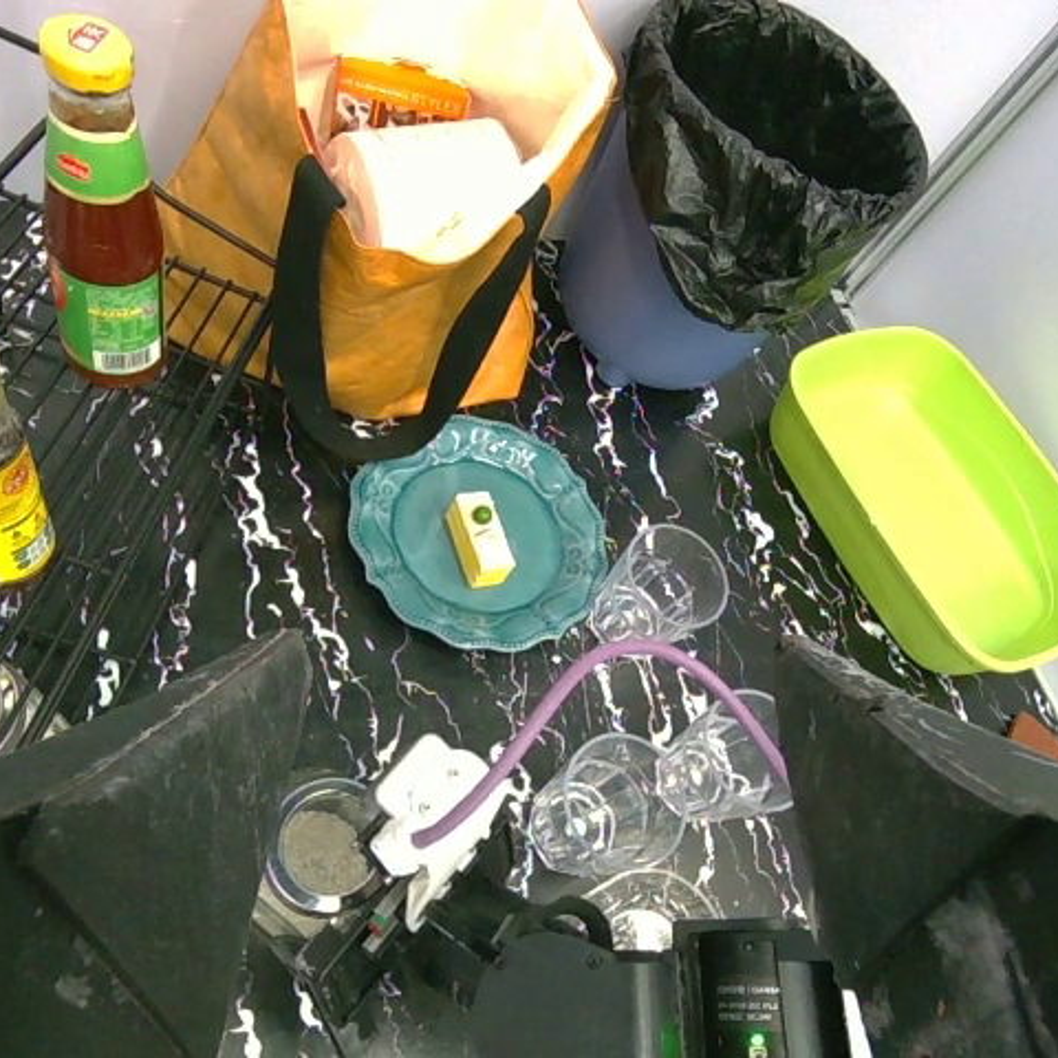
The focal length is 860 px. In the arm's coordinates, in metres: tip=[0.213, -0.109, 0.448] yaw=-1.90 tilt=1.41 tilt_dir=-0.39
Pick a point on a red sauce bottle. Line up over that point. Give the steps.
Red sauce bottle: at (98, 203)
Where the gripper would land: (270, 926)
Offset right in the picture ≈ -0.145 m
Offset up in the picture ≈ 0.257 m
Picture right, in the arm's axes = (cos(yaw), sin(yaw)) = (cos(-1.90), sin(-1.90)) = (-0.323, -0.946)
Picture up, in the arm's axes = (-sin(yaw), cos(yaw)) = (0.946, -0.323)
Move = offset right × picture right + offset up × picture up = -0.145 × (-0.323, -0.946) + 0.257 × (0.946, -0.323) = (0.290, 0.054) m
Target = tip + move = (0.213, -0.109) + (0.290, 0.054) = (0.503, -0.055) m
Length of the move = √(0.290² + 0.054²) = 0.295 m
Already lined up (within 0.02 m)? 0.295 ≥ 0.02, so no
